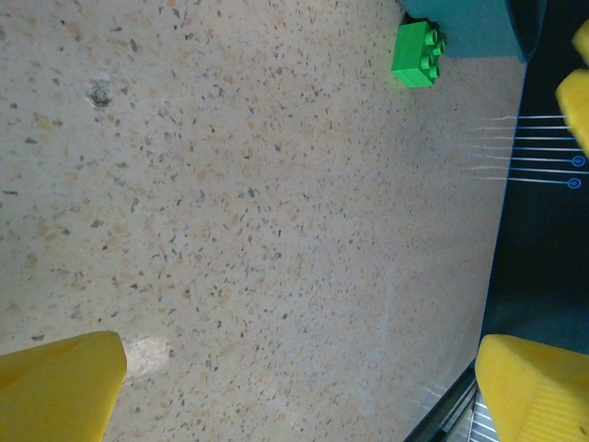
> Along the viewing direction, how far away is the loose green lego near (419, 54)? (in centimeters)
approx. 23.4 centimeters
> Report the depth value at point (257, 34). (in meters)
approx. 0.152 meters
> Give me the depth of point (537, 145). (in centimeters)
approx. 62.0 centimeters
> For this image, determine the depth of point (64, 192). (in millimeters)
approx. 106 millimeters
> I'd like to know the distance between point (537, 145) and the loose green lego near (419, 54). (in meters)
approx. 0.518 meters
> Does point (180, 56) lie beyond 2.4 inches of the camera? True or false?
true
